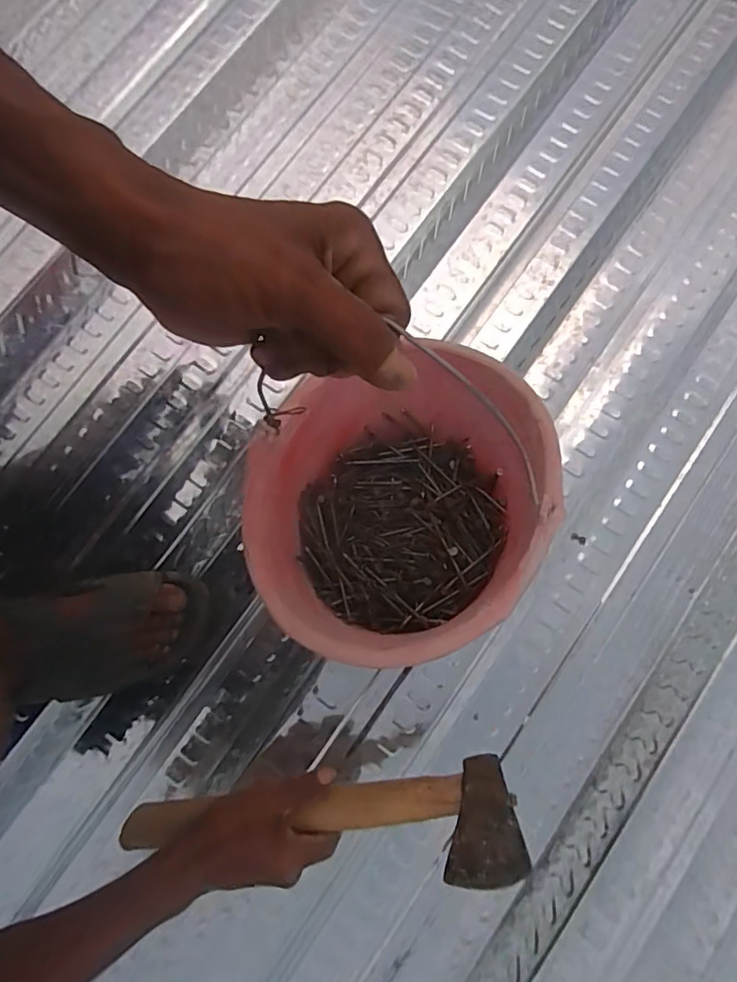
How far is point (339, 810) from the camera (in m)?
0.413
